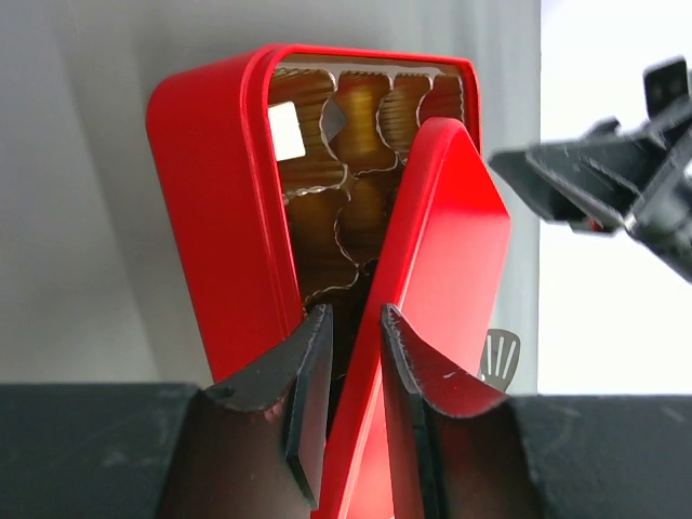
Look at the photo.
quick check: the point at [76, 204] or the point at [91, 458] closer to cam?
point at [91, 458]
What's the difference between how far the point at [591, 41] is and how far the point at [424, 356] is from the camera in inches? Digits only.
20
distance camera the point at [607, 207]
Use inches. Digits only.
12
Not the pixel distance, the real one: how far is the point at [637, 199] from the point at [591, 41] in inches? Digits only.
18
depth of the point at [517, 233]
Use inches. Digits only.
23
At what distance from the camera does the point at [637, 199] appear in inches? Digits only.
11
